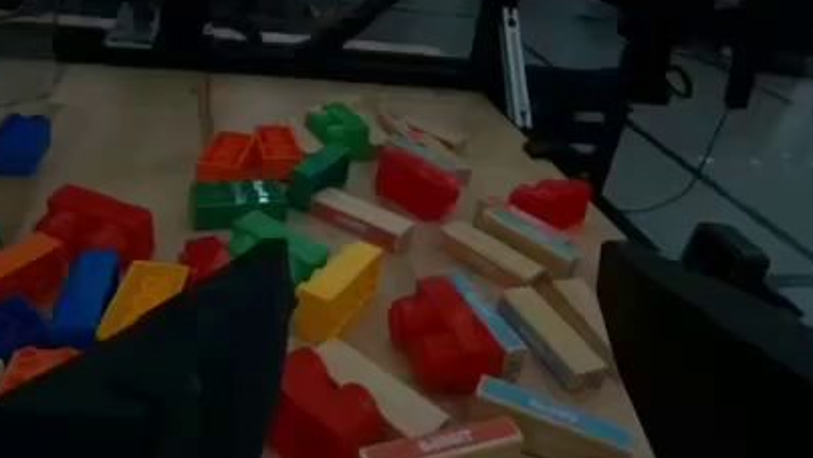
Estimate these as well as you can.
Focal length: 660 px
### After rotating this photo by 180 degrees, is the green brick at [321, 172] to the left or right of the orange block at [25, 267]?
left

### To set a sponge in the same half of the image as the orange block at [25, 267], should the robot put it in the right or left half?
left

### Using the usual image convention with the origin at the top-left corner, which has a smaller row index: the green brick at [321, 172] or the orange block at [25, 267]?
the green brick

